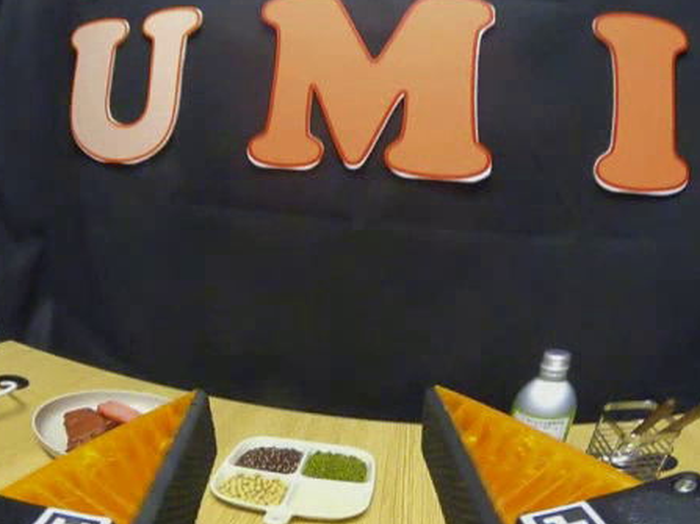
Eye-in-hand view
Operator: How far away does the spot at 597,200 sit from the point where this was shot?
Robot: About 25.9 inches
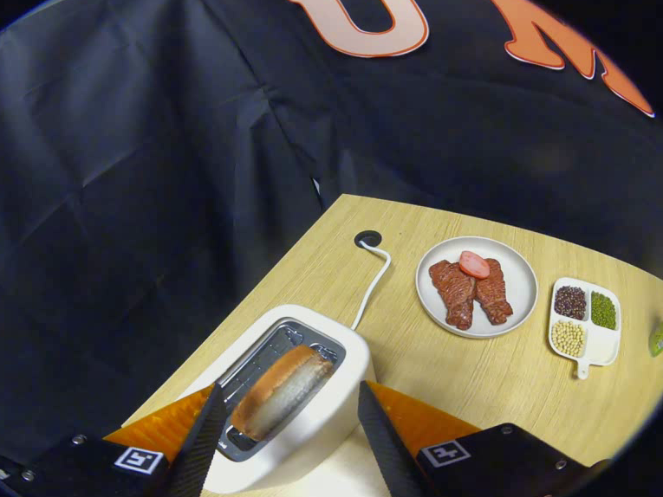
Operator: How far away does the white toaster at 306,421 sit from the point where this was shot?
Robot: About 6.7 inches
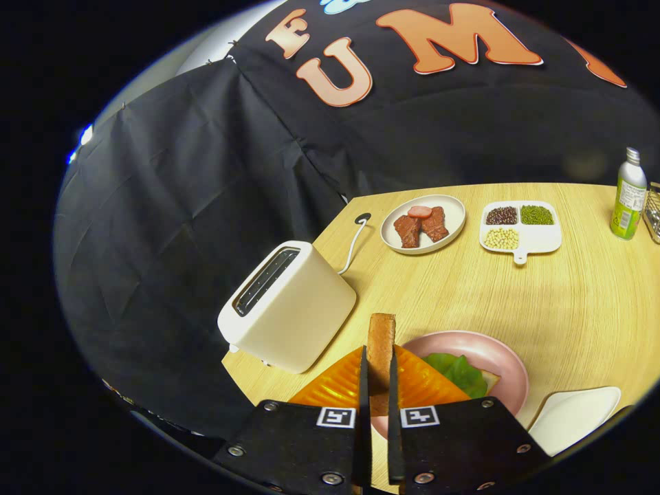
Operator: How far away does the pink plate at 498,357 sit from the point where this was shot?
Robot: About 7.1 inches
